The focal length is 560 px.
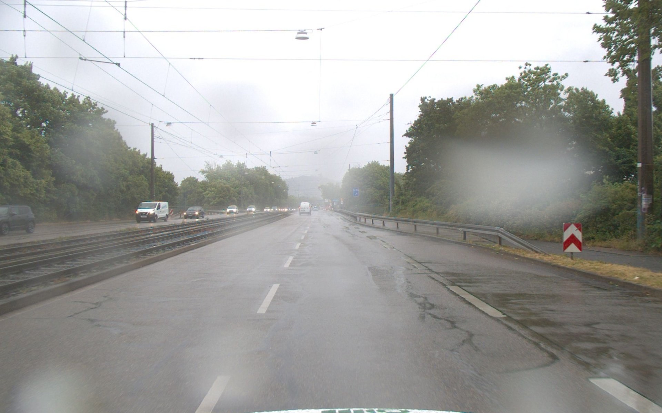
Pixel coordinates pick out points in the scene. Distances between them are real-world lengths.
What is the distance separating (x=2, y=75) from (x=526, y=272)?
5056 centimetres

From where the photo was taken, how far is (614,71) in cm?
1539

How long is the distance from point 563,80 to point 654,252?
18.6 metres

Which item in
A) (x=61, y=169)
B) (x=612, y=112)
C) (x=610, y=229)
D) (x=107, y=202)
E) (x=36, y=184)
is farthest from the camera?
(x=107, y=202)

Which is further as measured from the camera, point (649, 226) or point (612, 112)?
point (612, 112)

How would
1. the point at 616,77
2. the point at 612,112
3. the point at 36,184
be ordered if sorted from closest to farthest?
1. the point at 616,77
2. the point at 612,112
3. the point at 36,184

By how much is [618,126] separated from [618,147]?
1232 mm

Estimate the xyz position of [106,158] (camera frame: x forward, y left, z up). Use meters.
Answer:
(57.49, 23.71, 4.37)

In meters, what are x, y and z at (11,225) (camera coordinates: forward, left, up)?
(31.59, 18.44, -1.22)

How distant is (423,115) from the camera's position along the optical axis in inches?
1890

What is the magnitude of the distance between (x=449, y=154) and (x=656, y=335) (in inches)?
1929

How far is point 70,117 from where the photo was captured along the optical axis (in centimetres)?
5434

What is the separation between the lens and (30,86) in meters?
49.9

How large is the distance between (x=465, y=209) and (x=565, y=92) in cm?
1082

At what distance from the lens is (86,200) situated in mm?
53936

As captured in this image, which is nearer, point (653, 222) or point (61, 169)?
point (653, 222)

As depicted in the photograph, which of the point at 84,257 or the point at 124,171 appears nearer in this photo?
the point at 84,257

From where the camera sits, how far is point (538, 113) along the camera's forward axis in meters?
34.7

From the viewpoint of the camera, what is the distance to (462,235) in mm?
27550

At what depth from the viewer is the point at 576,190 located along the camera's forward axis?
2735 cm

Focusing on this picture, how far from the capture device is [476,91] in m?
36.2

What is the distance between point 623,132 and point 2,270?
27.3m

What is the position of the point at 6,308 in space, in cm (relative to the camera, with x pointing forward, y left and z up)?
(763, 453, -138)
